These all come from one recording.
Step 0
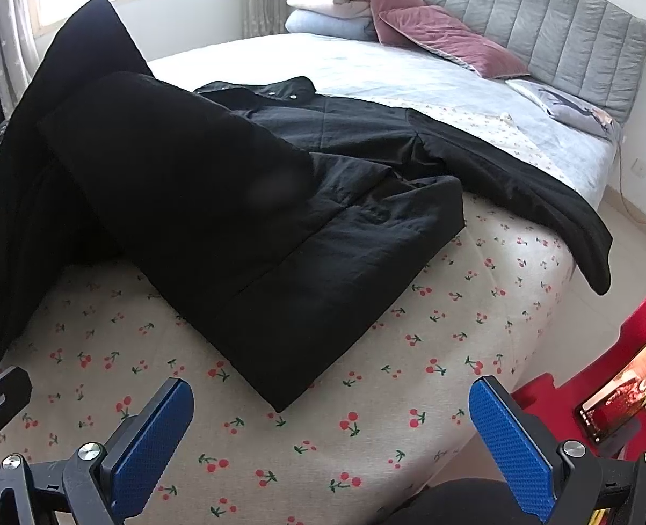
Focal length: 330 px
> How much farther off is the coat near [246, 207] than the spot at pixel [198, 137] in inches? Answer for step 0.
1.5
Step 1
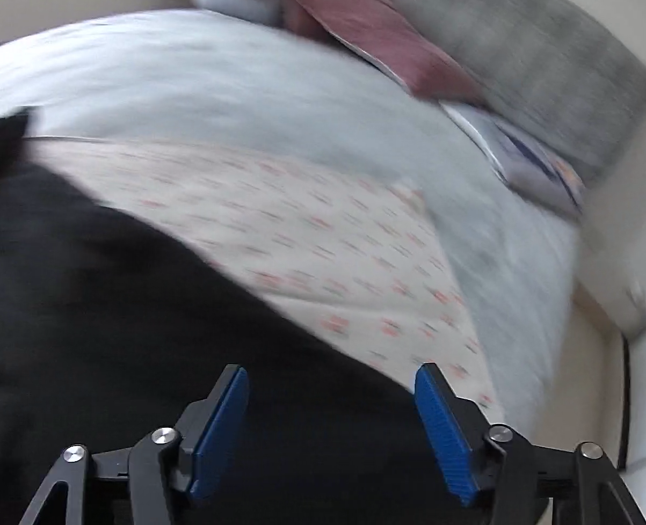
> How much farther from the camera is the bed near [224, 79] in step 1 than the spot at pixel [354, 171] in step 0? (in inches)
9.4
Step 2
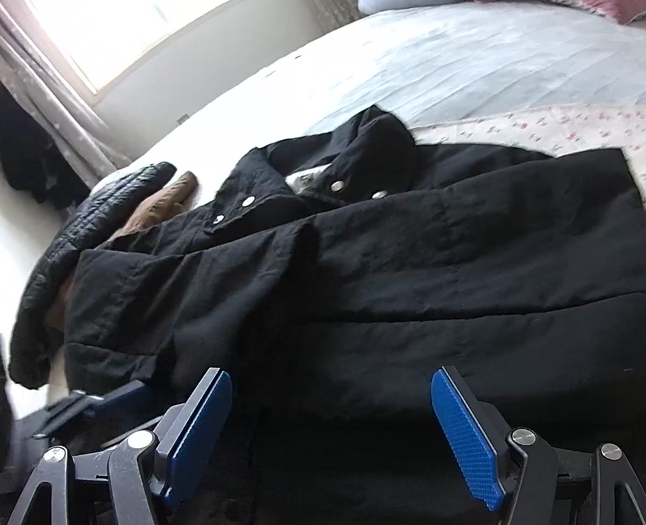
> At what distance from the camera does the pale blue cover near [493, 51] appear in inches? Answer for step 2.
19.2
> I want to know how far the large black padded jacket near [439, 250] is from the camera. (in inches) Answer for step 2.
8.8
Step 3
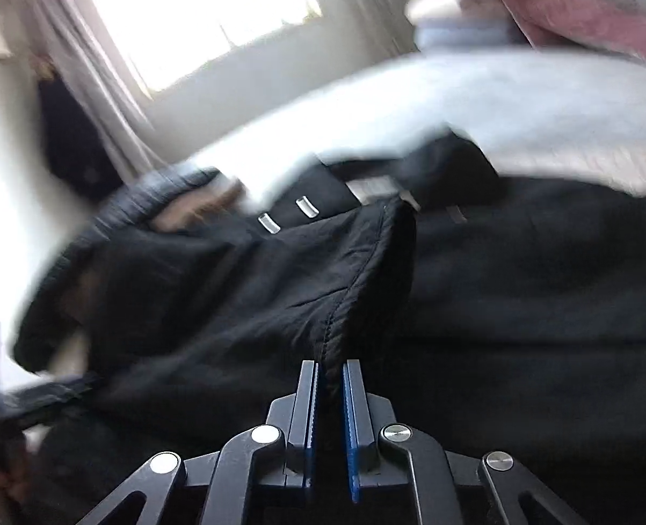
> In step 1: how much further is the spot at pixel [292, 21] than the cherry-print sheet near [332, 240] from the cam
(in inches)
27.0
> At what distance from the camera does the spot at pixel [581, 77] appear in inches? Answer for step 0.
40.4
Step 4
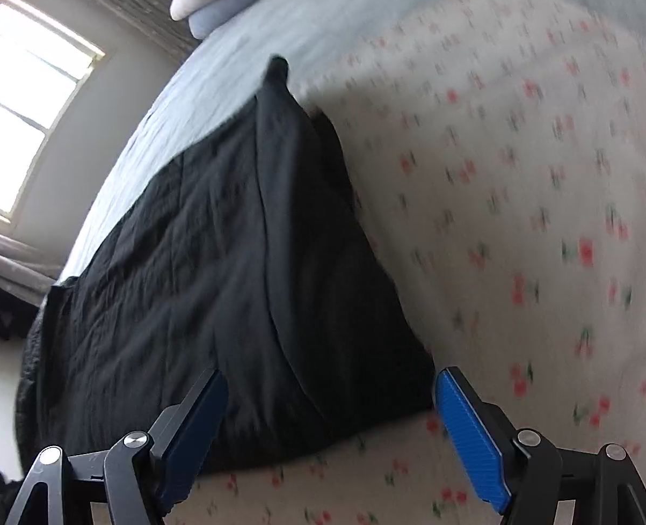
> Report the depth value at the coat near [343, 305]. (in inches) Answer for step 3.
6.4
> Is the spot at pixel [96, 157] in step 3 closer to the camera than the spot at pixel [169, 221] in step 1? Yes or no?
No
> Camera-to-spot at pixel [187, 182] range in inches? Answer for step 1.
12.6
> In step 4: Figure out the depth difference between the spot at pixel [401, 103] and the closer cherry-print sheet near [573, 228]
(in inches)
4.3
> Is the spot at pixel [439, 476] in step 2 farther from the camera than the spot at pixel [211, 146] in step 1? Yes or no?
No
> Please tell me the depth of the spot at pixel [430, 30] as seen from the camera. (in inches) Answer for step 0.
48.2
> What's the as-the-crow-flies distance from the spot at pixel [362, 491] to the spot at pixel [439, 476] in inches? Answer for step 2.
1.7
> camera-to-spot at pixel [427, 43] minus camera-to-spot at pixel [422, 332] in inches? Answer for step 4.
3.7
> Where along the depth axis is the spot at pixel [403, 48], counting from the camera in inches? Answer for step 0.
52.7
